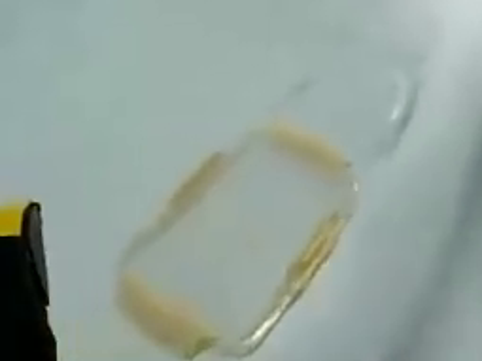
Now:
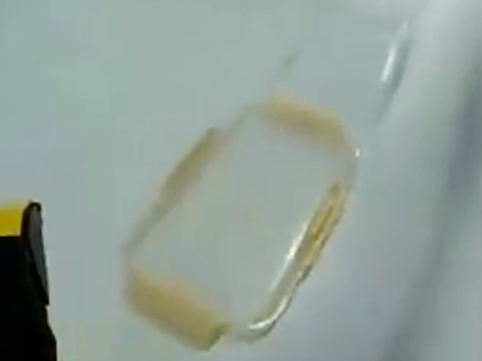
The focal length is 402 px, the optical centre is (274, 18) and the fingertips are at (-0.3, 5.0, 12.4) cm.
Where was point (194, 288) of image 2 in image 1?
[186, 301]
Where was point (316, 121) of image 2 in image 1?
[319, 152]
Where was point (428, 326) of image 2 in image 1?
[422, 352]
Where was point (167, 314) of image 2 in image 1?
[157, 324]
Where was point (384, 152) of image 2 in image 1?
[389, 186]
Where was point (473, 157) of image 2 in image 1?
[475, 200]
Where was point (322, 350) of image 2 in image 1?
out of view
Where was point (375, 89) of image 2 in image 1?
[384, 126]
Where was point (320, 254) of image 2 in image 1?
[312, 280]
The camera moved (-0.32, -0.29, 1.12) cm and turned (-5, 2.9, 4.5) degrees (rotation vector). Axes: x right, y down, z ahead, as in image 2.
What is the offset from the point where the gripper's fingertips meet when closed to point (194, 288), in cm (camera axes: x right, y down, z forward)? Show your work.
Same point in image 1: (186, 301)
Lens distortion: too large to triangulate
Estimated depth ≈ 20.0 cm
Right of the camera ≈ -4.9 cm
Down from the camera ≈ 16.4 cm
From the fingertips = (right, down, depth) − fingertips = (-4.9, 16.4, 20.0) − (-0.3, 5.0, 12.4) = (-4.6, 11.4, 7.6) cm
Would the fingertips close on that exact spot? no
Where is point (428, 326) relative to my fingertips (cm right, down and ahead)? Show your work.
Same point in image 1: (422, 352)
Lens distortion: too large to triangulate
Estimated depth ≈ 18.1 cm
Right of the camera ≈ 9.6 cm
Down from the camera ≈ 19.1 cm
From the fingertips = (right, down, depth) − fingertips = (9.6, 19.1, 18.1) − (-0.3, 5.0, 12.4) = (9.9, 14.1, 5.7) cm
Would the fingertips close on that exact spot? no
